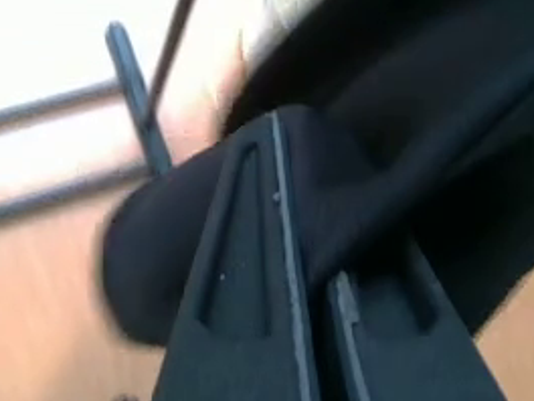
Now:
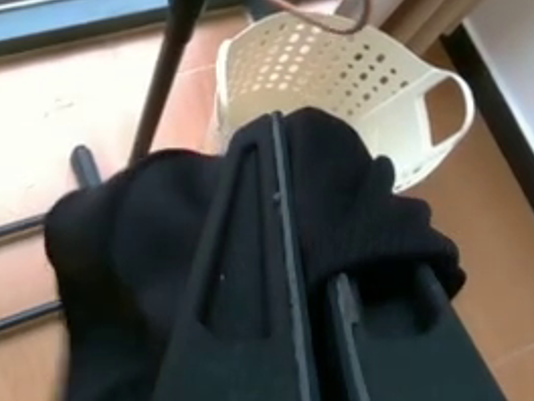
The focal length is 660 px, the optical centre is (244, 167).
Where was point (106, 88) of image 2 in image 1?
out of view
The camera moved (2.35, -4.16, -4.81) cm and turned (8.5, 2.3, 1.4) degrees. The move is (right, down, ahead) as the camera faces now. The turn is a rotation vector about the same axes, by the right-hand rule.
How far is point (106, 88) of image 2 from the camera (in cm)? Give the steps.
Same point in image 1: out of view, so can't triangulate
Depth by eye ≈ 117.5 cm
